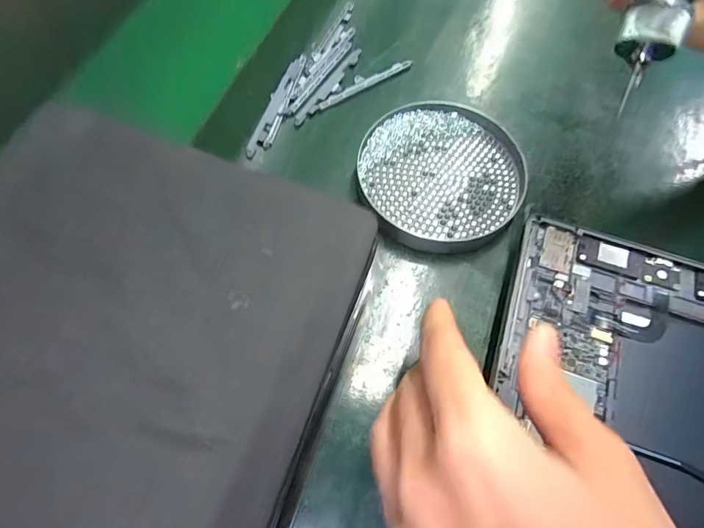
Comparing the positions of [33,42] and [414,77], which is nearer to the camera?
[414,77]

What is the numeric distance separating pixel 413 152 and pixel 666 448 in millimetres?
228

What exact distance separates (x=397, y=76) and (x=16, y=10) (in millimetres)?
945

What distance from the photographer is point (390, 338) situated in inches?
10.25

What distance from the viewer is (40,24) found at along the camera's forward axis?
2.933ft

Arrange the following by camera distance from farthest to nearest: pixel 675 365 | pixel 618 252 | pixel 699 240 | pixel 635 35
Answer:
pixel 699 240, pixel 618 252, pixel 675 365, pixel 635 35

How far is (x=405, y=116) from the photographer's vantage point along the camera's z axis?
0.314 m

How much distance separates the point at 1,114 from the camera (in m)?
0.893

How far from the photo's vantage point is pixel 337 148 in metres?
0.320

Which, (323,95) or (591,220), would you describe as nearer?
(591,220)

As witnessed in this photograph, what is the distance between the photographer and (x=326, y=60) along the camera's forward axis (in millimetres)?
346

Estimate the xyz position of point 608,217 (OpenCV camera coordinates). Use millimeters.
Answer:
(181, -33, 301)

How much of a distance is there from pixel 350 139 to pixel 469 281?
0.137m

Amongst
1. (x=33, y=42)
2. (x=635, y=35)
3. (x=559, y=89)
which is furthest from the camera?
(x=33, y=42)

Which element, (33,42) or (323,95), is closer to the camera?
(323,95)

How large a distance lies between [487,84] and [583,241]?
16.2cm

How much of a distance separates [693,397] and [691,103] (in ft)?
0.790

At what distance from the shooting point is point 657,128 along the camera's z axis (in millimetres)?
332

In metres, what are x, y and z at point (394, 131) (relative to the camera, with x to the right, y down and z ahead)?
(0.031, -0.096, 0.311)

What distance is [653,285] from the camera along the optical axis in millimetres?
252

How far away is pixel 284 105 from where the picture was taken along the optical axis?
1.060 feet

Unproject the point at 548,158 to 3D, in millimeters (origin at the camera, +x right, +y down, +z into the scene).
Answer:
(146, -78, 319)

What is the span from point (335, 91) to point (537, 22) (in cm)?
19.1
